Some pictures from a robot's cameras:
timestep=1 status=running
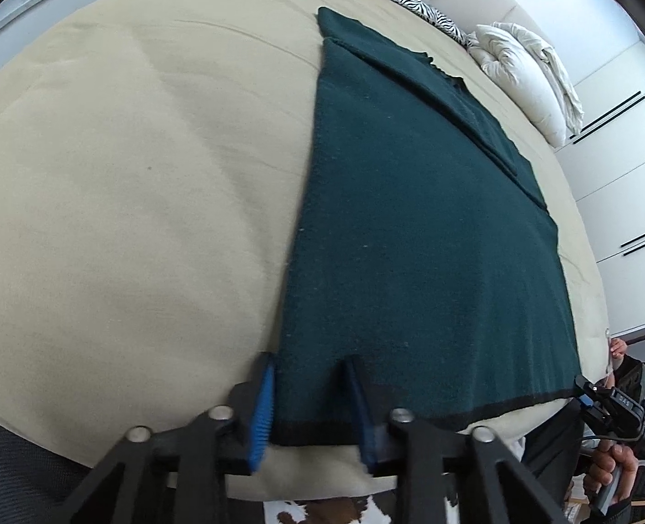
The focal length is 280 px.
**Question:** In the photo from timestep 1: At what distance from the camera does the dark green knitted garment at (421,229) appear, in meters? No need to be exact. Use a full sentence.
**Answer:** The z-distance from the camera to the dark green knitted garment at (421,229) is 0.20 m.

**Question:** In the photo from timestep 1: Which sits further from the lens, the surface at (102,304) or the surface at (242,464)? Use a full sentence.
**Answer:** Between the surface at (102,304) and the surface at (242,464), the one that lies farther from the camera is the surface at (102,304).

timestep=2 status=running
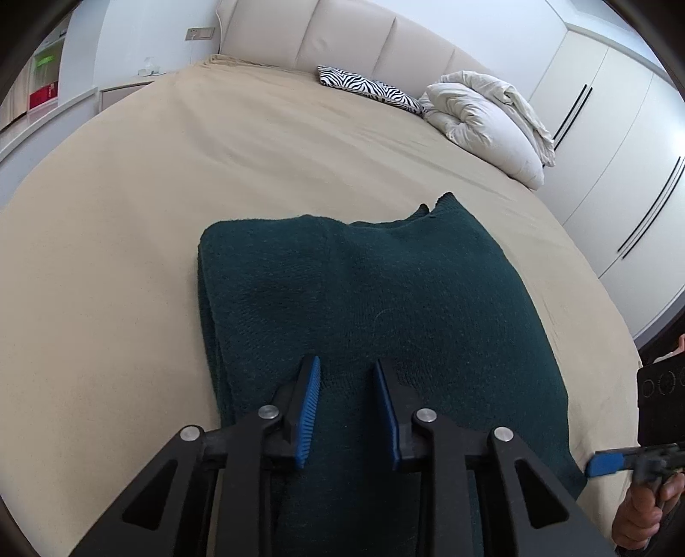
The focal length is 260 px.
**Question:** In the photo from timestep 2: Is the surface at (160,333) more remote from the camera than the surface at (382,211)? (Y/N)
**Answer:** N

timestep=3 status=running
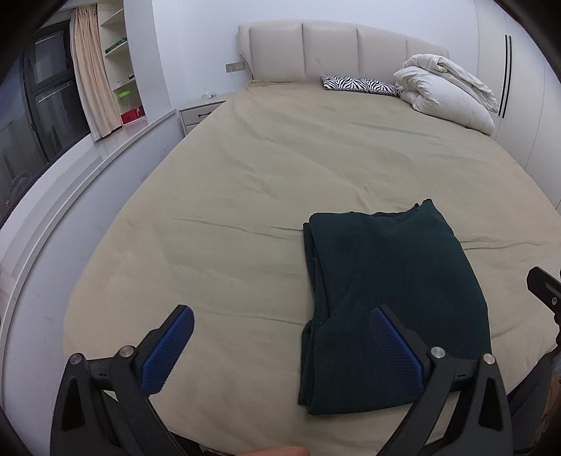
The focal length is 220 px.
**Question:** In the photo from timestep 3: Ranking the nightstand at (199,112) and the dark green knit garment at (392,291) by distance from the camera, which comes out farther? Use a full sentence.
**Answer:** From the camera's viewpoint, the farther of the nightstand at (199,112) and the dark green knit garment at (392,291) is the nightstand.

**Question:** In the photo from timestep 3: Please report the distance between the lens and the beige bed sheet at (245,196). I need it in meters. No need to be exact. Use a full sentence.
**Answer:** The z-distance from the camera to the beige bed sheet at (245,196) is 0.39 m.

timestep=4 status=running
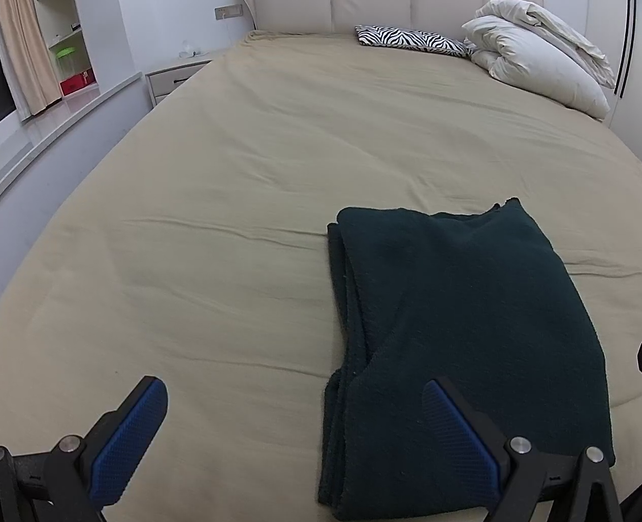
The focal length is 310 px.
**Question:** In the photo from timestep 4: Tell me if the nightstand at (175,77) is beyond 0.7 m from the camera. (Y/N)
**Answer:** Y

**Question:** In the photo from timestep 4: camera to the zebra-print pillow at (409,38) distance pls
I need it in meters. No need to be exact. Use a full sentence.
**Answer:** From the look of it, the zebra-print pillow at (409,38) is 1.28 m from the camera.

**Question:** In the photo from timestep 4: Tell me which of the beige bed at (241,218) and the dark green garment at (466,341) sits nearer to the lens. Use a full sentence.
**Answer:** Between the beige bed at (241,218) and the dark green garment at (466,341), the lens is nearest to the dark green garment.

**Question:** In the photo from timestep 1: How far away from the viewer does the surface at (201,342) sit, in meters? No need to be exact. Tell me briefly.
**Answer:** The depth at the surface at (201,342) is 0.11 m.

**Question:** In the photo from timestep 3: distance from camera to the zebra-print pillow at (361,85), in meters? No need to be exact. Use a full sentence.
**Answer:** The zebra-print pillow at (361,85) lies at roughly 1.21 m from the camera.

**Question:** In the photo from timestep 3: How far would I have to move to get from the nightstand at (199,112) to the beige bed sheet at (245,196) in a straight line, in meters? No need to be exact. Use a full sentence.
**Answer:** The nightstand at (199,112) and the beige bed sheet at (245,196) sit about 1.83 m from each other.

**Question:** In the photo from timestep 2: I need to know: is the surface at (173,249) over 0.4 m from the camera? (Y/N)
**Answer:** N

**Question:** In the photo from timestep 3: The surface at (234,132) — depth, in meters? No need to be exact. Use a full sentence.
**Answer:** Measured from the camera, the surface at (234,132) is 0.65 m away.

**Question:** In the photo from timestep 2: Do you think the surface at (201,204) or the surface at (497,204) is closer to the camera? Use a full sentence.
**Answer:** Of the surface at (201,204) and the surface at (497,204), the lower depth value goes to the surface at (201,204).

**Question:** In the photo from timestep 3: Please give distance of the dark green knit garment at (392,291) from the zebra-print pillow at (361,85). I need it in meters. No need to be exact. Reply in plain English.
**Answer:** Straight-line distance, the dark green knit garment at (392,291) to the zebra-print pillow at (361,85): 1.65 m.

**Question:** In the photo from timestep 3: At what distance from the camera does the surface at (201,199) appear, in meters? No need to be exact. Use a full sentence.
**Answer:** Looking through the camera, the surface at (201,199) is about 0.40 m away.

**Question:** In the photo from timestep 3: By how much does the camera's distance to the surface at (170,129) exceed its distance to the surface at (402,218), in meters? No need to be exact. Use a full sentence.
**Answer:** The distance from the camera to the surface at (170,129) exceeds that to the surface at (402,218) by 1.29 m.

